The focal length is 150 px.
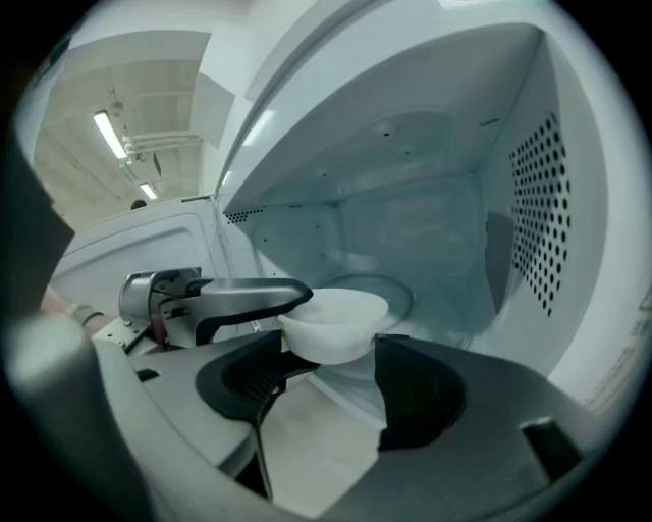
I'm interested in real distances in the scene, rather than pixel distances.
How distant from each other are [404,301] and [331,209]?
24.1 centimetres

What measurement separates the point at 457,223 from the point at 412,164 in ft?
0.397

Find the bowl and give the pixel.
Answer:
(333, 320)

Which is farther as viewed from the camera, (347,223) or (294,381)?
(347,223)

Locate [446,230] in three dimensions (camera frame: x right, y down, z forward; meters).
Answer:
(0.198, -0.048, 0.216)

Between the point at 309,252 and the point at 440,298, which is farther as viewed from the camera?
the point at 309,252

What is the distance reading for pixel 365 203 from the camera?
0.314 metres

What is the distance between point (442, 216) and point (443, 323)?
17.2 centimetres

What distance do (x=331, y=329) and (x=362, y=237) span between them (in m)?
0.287

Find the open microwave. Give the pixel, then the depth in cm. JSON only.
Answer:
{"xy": [448, 172], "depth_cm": 17.3}

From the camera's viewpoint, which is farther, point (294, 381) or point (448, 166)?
point (448, 166)

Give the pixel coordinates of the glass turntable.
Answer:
[392,297]

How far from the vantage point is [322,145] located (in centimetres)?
7.0

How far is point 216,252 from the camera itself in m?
0.187

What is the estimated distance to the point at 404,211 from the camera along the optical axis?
0.262 metres

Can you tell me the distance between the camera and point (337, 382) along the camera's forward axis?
111 millimetres

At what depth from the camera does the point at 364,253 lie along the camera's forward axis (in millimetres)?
351

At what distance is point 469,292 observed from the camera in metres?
0.169

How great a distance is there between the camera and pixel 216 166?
91.0 cm

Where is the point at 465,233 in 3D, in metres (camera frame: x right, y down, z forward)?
(0.216, -0.041, 0.193)
